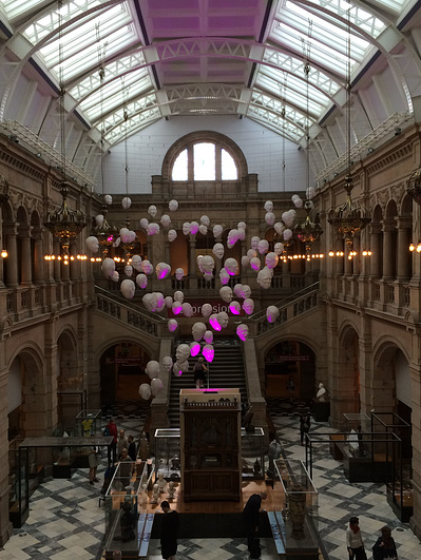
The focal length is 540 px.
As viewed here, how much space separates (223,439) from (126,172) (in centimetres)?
1758

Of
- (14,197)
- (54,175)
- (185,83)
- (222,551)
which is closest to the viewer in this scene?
(222,551)

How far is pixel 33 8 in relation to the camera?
14.2 m

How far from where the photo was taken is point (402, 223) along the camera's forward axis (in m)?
15.7

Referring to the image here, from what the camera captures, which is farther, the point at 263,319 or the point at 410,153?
the point at 263,319

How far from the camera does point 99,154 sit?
28.0m

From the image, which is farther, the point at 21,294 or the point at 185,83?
the point at 185,83

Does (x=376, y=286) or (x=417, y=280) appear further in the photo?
(x=376, y=286)

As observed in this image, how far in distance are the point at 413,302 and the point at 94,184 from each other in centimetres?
1839

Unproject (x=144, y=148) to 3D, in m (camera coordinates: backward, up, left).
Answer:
(-28.65, 7.04, 3.55)

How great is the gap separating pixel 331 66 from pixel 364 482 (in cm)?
1421

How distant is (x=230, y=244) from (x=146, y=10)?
9524 millimetres

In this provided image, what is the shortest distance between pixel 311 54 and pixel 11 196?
11.6m

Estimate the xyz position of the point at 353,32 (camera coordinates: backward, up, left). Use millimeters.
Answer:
(-15678, 7225, -4179)

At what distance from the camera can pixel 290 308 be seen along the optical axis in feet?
81.3

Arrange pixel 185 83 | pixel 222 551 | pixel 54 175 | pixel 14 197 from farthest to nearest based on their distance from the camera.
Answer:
pixel 185 83, pixel 54 175, pixel 14 197, pixel 222 551

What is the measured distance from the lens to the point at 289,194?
93.3ft

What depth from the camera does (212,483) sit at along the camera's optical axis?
569 inches

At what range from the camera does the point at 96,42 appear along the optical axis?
58.9 feet

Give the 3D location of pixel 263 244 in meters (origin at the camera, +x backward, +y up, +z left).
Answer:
(-22.43, 1.50, -2.19)

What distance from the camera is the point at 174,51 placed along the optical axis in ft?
67.7

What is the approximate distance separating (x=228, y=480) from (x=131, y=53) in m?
14.4

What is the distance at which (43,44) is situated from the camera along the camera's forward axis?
578 inches
